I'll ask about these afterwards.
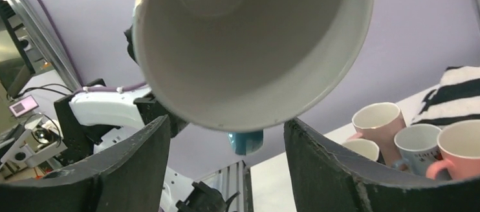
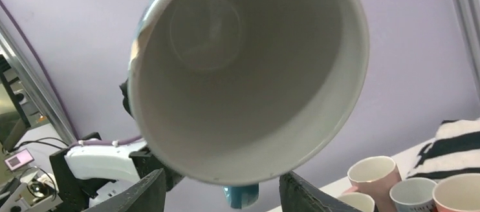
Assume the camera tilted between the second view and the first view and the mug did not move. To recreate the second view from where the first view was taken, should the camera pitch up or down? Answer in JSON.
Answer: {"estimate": "up"}
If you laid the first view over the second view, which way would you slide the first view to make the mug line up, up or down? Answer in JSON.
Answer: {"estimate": "down"}
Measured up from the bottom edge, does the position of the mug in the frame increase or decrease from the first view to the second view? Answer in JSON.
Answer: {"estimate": "decrease"}
